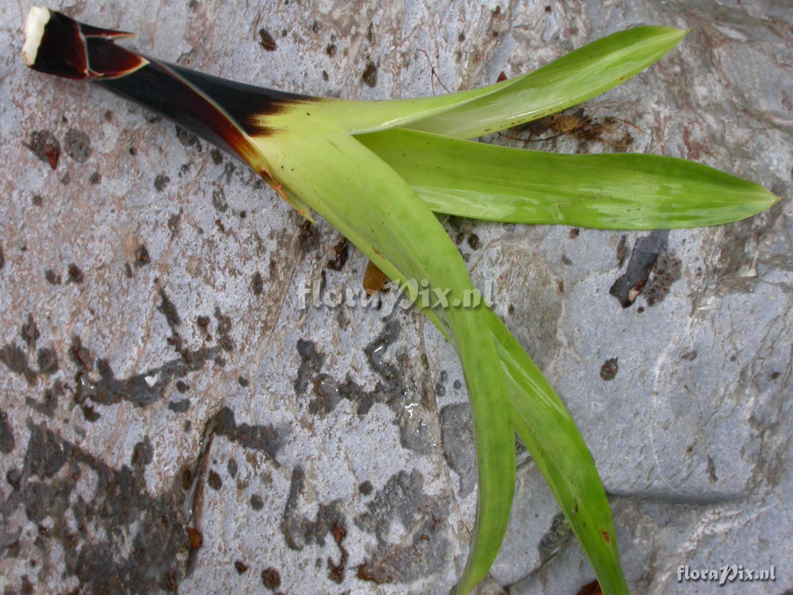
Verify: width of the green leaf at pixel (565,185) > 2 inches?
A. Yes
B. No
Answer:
B
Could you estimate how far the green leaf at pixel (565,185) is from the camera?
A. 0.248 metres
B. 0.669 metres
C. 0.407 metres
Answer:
A
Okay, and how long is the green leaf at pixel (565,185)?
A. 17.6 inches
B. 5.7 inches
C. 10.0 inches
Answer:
B
